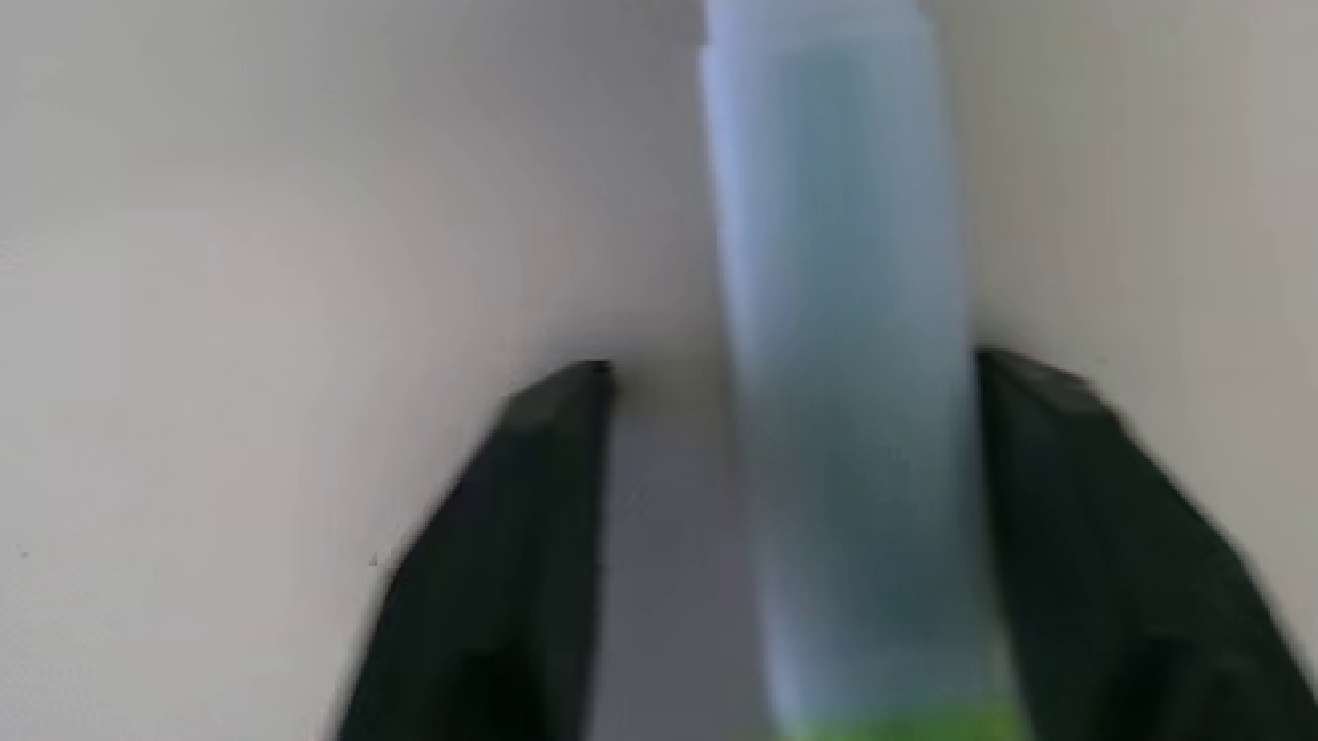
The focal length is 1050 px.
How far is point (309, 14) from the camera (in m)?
0.121
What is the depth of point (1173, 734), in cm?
7.8
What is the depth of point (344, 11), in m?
0.121
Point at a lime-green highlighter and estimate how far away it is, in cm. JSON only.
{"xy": [848, 354], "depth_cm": 11.3}
